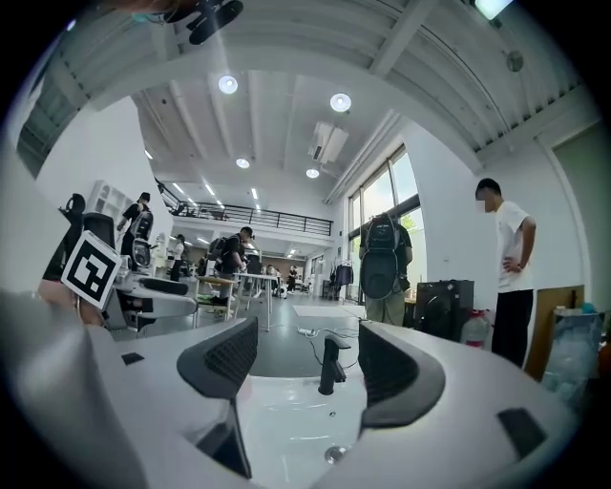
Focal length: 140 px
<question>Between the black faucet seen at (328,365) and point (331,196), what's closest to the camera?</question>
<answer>the black faucet seen at (328,365)</answer>
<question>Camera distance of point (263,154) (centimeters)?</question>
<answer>593.9 centimeters</answer>
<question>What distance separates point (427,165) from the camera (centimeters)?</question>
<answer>218.1 centimeters</answer>
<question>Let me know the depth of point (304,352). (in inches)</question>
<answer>53.6 inches</answer>
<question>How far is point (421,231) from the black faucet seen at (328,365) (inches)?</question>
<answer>138.5 inches</answer>
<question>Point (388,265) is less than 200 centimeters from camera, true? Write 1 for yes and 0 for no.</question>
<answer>1</answer>
